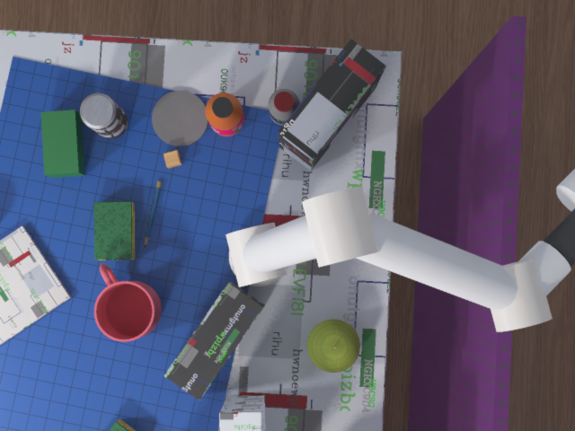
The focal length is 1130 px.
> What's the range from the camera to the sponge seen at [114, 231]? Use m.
roughly 1.75 meters
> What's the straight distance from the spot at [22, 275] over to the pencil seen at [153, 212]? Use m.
roughly 0.23 meters
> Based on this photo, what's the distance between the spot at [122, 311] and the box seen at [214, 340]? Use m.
roughly 0.18 meters
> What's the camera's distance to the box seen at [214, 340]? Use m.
roughly 1.67 meters
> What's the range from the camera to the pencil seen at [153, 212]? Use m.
roughly 1.77 meters
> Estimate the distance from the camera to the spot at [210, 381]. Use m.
roughly 1.67 meters
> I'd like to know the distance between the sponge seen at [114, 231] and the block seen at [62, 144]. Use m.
roughly 0.16 meters
